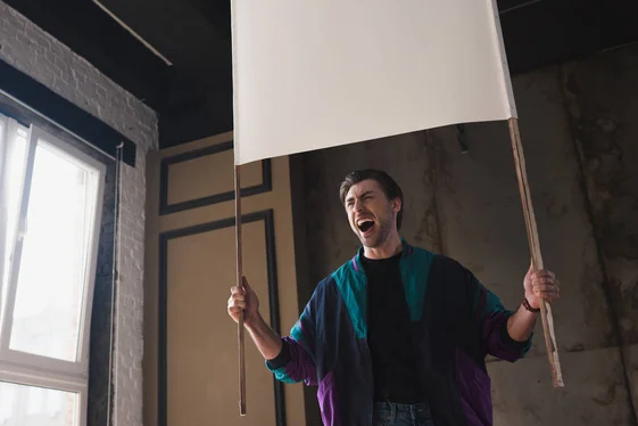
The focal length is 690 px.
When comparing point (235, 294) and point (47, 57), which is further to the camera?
point (47, 57)

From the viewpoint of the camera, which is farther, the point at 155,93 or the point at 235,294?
the point at 155,93

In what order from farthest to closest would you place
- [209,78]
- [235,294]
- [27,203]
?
[209,78]
[27,203]
[235,294]

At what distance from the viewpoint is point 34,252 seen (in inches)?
119

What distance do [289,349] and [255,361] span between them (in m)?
1.11

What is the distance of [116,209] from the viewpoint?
11.2ft

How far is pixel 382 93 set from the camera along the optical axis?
1939 millimetres

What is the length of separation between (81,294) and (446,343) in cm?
198

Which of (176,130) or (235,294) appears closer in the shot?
(235,294)

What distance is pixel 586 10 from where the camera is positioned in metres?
2.98

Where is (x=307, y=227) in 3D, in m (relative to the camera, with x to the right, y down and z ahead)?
(-0.06, 0.07, 3.42)

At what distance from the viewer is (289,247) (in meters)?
3.20

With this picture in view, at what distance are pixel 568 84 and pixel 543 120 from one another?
205 millimetres

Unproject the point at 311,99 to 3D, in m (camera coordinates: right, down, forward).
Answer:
(-0.02, -0.33, 2.02)

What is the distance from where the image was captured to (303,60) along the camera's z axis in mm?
2064

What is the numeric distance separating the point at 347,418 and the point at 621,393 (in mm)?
1365

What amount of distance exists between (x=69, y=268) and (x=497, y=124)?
2.10 m

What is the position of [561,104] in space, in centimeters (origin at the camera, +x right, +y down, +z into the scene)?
(110, -50, 312)

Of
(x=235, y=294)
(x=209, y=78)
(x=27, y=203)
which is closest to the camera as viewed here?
(x=235, y=294)

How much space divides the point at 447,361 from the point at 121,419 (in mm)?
1820

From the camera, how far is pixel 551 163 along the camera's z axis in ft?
10.0

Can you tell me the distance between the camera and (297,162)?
11.3 feet

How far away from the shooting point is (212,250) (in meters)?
3.38
